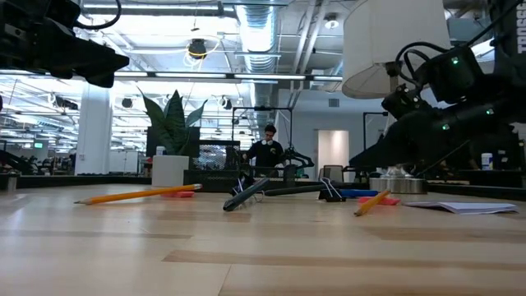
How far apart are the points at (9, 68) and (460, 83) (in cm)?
64.0
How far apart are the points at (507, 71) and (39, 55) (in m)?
0.633
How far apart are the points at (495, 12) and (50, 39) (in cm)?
63.3
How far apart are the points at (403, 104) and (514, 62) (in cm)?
15.7
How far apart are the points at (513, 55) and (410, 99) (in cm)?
15.7
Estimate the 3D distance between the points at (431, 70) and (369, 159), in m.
0.165
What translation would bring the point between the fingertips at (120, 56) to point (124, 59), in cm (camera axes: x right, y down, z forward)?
-0.2, 0.0, 1.5
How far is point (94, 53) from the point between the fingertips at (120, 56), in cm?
3.1
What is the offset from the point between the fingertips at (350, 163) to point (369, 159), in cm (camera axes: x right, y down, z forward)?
1.6, -0.7, -3.6
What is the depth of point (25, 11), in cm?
30.7
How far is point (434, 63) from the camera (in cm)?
39.6
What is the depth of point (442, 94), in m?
0.396
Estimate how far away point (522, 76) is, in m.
0.357
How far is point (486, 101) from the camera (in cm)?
37.2
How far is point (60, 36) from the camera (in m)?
0.340
